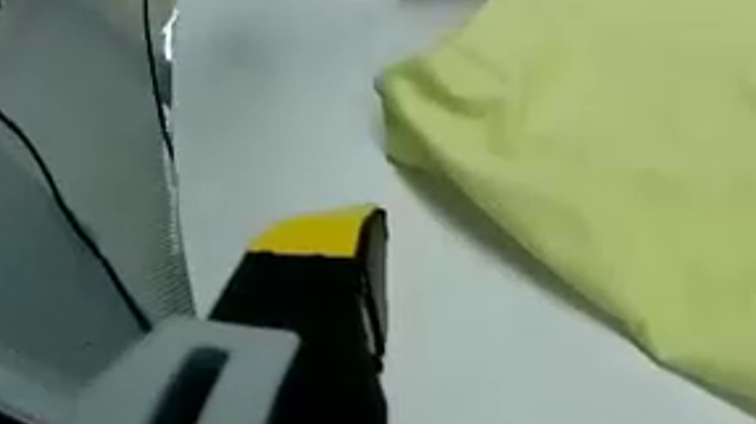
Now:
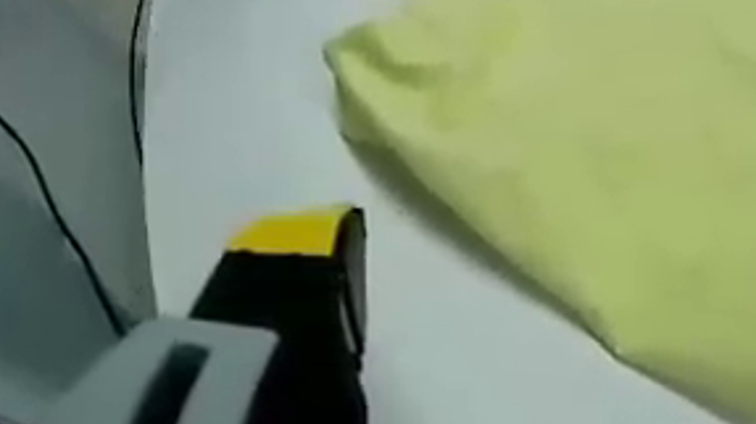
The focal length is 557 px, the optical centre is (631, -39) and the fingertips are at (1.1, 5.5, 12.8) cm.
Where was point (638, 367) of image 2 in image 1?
[677, 371]
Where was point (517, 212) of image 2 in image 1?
[562, 232]
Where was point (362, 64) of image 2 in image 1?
[415, 94]
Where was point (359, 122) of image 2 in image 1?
[412, 147]
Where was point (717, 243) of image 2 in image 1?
[748, 264]
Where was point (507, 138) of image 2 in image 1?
[552, 166]
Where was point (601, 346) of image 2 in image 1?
[643, 352]
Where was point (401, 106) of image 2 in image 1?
[455, 134]
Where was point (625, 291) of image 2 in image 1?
[664, 305]
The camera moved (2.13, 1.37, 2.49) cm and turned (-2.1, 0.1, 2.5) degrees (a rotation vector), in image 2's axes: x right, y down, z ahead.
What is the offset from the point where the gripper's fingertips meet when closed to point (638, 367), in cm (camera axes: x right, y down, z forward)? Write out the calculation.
Match in image 1: (677, 371)
Lens distortion: too large to triangulate
Depth by eye ≈ 14.7 cm
Right of the camera ≈ 0.2 cm
Down from the camera ≈ 13.3 cm
Offset = (right, down, depth) − fingertips = (0.2, 13.3, 14.7) − (1.1, 5.5, 12.8) = (-0.9, 7.8, 1.9) cm
Between the fingers? no
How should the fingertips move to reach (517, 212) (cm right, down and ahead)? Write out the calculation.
Match in image 1: (562, 232)
Lens distortion: too large to triangulate
Depth by eye ≈ 19.8 cm
Right of the camera ≈ -4.4 cm
Down from the camera ≈ 9.8 cm
Offset = (right, down, depth) − fingertips = (-4.4, 9.8, 19.8) − (1.1, 5.5, 12.8) = (-5.5, 4.3, 7.0) cm
Between the fingers? no
